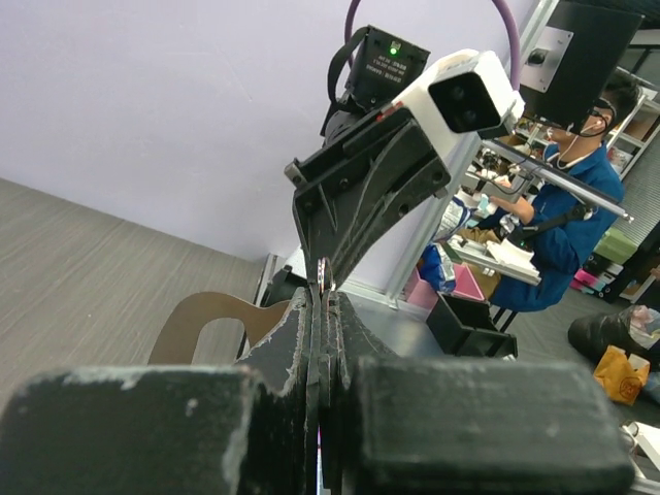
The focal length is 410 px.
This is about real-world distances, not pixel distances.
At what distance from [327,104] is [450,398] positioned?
0.779 m

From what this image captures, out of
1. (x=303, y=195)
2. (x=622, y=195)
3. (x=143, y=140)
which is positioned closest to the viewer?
(x=303, y=195)

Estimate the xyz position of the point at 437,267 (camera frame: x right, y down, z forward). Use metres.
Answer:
(0.239, 0.040, 0.907)

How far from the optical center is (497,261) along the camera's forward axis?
138.2 centimetres

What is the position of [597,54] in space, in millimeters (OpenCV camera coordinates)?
(498, -365, 747)

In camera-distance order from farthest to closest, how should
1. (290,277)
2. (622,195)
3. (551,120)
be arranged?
(622,195)
(551,120)
(290,277)

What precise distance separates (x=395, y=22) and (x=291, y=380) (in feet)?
2.503

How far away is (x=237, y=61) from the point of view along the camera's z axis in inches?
28.47

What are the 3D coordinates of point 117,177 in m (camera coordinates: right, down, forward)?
(-0.432, -0.145, 0.812)

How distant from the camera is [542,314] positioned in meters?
3.464

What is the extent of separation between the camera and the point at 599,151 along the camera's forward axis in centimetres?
143.4

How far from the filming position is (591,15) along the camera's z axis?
74.4 centimetres

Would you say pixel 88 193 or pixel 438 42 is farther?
pixel 88 193

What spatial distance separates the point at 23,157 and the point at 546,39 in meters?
1.072

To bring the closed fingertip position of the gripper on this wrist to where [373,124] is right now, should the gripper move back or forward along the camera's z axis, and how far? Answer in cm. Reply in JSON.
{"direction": "forward", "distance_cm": 11.3}

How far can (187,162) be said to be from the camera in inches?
31.59

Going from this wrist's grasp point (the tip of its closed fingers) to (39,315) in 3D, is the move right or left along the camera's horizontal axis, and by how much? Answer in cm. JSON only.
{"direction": "left", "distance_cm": 38.9}

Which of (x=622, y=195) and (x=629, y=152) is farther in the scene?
(x=629, y=152)

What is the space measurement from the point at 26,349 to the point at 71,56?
0.524m

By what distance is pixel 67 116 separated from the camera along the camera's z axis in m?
0.757

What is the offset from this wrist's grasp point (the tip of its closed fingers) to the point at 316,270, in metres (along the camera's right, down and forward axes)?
(-0.005, -0.006, 0.083)

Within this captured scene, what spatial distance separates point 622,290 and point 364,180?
4806mm

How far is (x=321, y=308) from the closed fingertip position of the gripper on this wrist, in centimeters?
3.0

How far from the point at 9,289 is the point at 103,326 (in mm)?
139

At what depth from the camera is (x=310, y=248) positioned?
0.251 meters

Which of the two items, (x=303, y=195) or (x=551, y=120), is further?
(x=551, y=120)

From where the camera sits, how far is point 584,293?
441.7 cm
